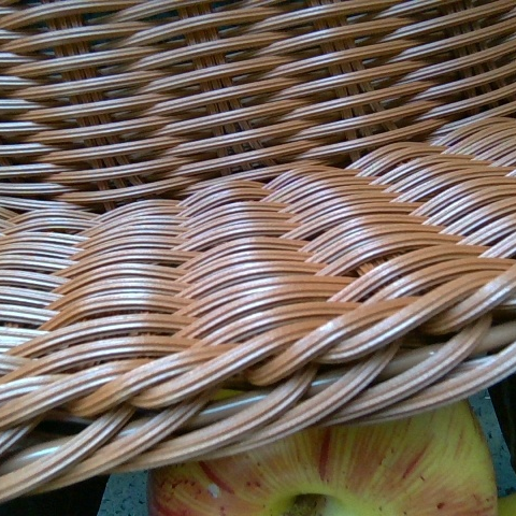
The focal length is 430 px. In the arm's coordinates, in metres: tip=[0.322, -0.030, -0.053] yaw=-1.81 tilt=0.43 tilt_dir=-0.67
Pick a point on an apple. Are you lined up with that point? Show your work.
Apple: pixel (423, 464)
Where the gripper would land: (305, 354)
Offset right in the image: about 0.012 m
Offset up in the image: about -0.010 m
Image right, in the arm's axes = (cos(yaw), sin(yaw)) = (cos(-1.81), sin(-1.81)) = (-0.237, -0.972)
Image up, in the arm's axes = (-sin(yaw), cos(yaw)) = (0.972, -0.237)
Move = offset right * image right + offset up * image up = 0.012 * (-0.237, -0.972) + (-0.010) * (0.972, -0.237) = (-0.013, -0.009) m
Target = tip + move = (0.322, -0.030) + (-0.013, -0.009) = (0.309, -0.039) m
Length of the move = sqrt((-0.013)^2 + (-0.009)^2) = 0.016 m
Lined up (within 0.02 m)? 0.016 < 0.02, so yes
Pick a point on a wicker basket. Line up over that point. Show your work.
Wicker basket: pixel (100, 104)
Where the gripper would land: (305, 354)
Offset right in the image: about -0.048 m
Offset up in the image: about 0.058 m
Image right, in the arm's axes = (cos(yaw), sin(yaw)) = (cos(-1.81), sin(-1.81)) = (-0.237, -0.972)
Image up, in the arm's axes = (-sin(yaw), cos(yaw)) = (0.972, -0.237)
Move = offset right * image right + offset up * image up = -0.048 * (-0.237, -0.972) + 0.058 * (0.972, -0.237) = (0.068, 0.033) m
Target = tip + move = (0.322, -0.030) + (0.068, 0.033) = (0.390, 0.003) m
Length of the move = sqrt(0.068^2 + 0.033^2) = 0.076 m
Already lined up (within 0.02 m)? 0.076 >= 0.02, so no
